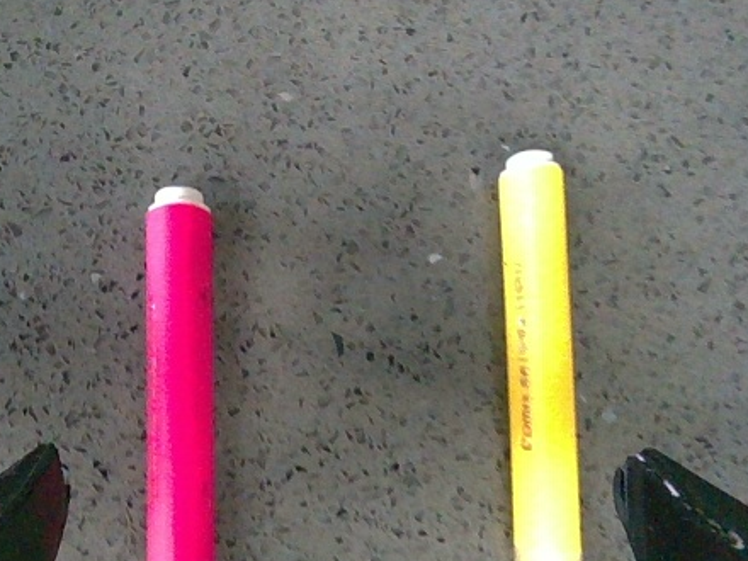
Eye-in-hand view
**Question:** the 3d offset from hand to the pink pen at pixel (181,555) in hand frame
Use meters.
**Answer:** 0.028m to the left, 0.049m down and 0.025m forward in the gripper frame.

